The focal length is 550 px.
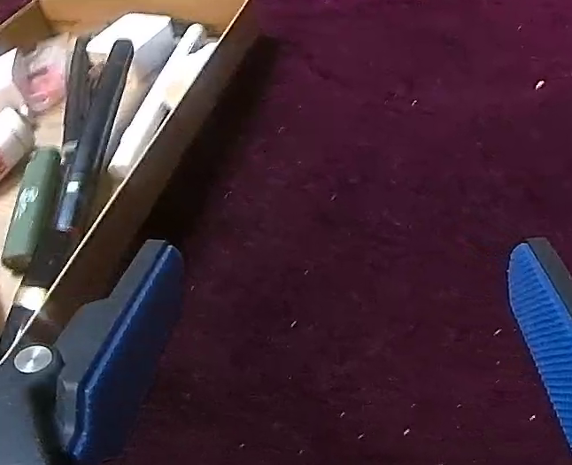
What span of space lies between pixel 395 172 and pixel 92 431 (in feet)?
0.68

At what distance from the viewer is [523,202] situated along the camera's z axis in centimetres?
22.8

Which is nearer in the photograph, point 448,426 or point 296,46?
point 448,426

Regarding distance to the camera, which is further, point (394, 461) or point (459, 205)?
point (459, 205)

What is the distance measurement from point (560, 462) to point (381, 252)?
11.2cm

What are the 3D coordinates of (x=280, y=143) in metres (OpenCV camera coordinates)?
(-0.003, -0.045, 0.279)

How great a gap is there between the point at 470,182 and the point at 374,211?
0.05m

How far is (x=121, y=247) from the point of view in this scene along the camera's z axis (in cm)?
23.2

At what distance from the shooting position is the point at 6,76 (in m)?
0.31

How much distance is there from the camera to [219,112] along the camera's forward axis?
306 mm

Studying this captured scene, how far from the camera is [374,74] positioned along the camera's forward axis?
309 millimetres

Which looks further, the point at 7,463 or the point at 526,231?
the point at 526,231

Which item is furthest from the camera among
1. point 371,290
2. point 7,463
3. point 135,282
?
point 371,290

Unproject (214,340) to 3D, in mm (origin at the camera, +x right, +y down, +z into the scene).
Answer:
(-28, 42, 209)

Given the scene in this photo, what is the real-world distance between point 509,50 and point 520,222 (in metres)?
0.14

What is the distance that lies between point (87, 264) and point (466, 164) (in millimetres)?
175

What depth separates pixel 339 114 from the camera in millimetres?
289

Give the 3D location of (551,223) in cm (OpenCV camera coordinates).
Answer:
(11.3, 0.0, 21.7)

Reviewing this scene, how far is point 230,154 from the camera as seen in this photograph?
0.28m

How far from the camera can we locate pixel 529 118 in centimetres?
26.3

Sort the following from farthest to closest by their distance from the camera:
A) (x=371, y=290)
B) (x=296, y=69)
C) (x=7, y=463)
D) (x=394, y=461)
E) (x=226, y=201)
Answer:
(x=296, y=69)
(x=226, y=201)
(x=371, y=290)
(x=394, y=461)
(x=7, y=463)

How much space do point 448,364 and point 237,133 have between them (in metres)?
0.17

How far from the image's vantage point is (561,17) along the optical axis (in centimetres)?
32.3
